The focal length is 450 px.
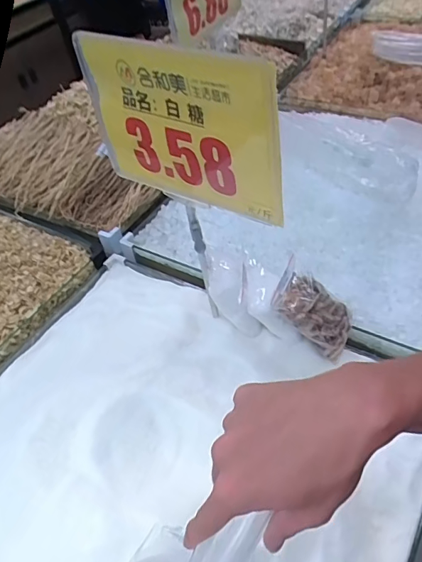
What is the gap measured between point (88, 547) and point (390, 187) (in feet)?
2.662

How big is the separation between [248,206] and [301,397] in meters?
0.371

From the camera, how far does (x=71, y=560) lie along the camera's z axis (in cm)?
56.0

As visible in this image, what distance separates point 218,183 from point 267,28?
4.429ft

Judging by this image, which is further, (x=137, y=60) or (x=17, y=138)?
(x=17, y=138)

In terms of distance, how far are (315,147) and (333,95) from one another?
1.849ft

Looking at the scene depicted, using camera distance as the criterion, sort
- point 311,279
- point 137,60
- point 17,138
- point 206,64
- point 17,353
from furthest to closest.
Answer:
point 17,138
point 17,353
point 311,279
point 137,60
point 206,64

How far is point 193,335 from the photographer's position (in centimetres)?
83.7

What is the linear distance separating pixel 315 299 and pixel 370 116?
33.19 inches

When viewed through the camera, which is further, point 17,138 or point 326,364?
point 17,138

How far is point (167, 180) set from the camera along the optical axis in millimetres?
652

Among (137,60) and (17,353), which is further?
(17,353)

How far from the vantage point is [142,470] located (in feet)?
2.038

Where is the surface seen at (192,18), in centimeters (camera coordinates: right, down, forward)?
(-3.9, -56.1, 96.5)

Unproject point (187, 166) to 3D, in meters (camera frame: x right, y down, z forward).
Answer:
(-0.031, -0.154, 0.608)

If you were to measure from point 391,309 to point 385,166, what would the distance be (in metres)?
0.300

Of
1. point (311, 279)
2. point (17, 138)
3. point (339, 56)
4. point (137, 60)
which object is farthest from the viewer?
point (339, 56)

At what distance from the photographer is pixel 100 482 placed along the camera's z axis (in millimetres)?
604

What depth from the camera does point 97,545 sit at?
1.826 ft

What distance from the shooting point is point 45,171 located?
123.0 cm

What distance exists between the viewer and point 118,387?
28.10 inches

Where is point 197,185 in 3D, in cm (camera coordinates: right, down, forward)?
(-1.8, -13.1, 62.0)

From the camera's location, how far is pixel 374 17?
171.0 cm
